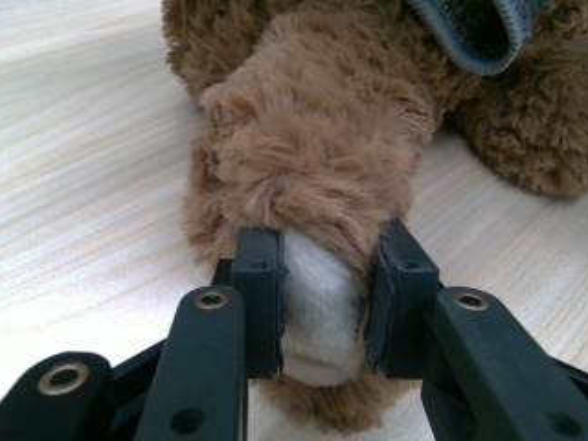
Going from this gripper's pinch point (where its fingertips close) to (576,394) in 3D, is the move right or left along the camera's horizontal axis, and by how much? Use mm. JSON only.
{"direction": "right", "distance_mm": 29}

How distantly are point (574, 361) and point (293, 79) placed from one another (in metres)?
0.120

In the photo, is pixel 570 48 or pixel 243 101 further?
pixel 570 48

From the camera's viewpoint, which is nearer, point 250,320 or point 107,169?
point 250,320

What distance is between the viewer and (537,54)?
0.164m

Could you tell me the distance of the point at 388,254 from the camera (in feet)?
0.261

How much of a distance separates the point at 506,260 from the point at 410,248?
0.087 meters

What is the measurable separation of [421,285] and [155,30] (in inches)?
9.44

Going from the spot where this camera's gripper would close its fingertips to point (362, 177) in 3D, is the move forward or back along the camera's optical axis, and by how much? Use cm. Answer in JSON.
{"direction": "back", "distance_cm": 2.2}

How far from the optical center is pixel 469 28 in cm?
14.0

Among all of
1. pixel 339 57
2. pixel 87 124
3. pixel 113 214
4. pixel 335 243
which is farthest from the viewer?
pixel 87 124

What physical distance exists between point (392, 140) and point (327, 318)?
0.047 m

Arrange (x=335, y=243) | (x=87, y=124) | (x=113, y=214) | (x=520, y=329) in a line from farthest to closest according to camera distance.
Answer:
(x=87, y=124)
(x=113, y=214)
(x=335, y=243)
(x=520, y=329)

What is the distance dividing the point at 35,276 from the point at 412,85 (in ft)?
0.443

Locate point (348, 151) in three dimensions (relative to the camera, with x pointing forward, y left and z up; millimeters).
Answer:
(92, -12, 16)

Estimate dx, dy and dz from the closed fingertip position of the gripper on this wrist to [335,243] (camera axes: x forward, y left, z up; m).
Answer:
(-0.030, -0.002, 0.003)

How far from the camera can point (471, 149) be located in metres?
0.190

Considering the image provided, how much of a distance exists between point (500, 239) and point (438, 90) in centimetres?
6.2

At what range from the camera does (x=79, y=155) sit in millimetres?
166

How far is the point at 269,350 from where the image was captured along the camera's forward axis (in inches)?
2.96

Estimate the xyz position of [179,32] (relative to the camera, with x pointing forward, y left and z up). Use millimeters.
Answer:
(170, 50, 81)

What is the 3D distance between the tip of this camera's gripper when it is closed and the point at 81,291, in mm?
77

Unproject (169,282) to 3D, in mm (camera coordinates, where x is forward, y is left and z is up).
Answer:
(130, 41, -20)

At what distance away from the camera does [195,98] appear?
0.614 feet

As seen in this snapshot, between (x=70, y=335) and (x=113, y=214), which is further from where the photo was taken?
(x=113, y=214)

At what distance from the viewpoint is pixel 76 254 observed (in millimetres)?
134

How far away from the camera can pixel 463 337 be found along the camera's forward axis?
6.1 centimetres
